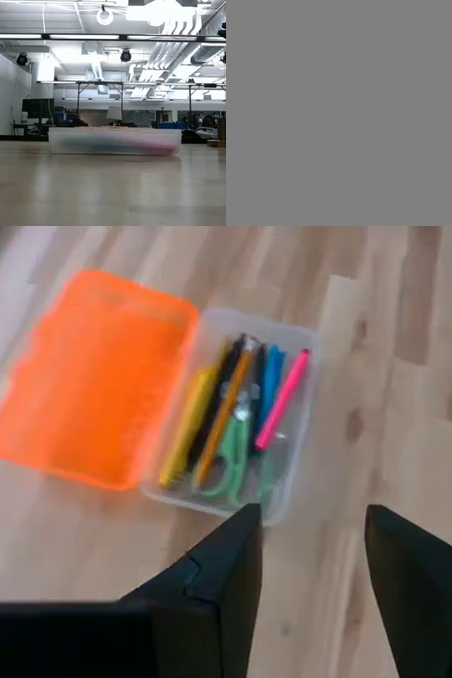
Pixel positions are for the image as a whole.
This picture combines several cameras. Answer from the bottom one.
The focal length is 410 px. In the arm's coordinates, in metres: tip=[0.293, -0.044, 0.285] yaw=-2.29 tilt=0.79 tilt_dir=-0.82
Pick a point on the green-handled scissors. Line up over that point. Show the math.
Green-handled scissors: pixel (233, 462)
Spot straight below the gripper: (264, 610)
Error right in the image ≈ -0.034 m
Error up in the image ≈ 0.130 m
Image right, in the arm's axes = (cos(yaw), sin(yaw)) = (cos(-2.29), sin(-2.29)) = (-0.659, -0.752)
Image up, in the arm's axes = (-sin(yaw), cos(yaw)) = (0.752, -0.659)
Move = error right × image right + error up × image up = -0.034 × (-0.659, -0.752) + 0.130 × (0.752, -0.659) = (0.120, -0.060) m
Goal = tip + move = (0.293, -0.044) + (0.120, -0.060) = (0.413, -0.104) m
Distance to move = √(0.120² + (-0.060)²) = 0.134 m
Lined up to begin with (within 0.02 m)? 0.134 ≥ 0.02, so no
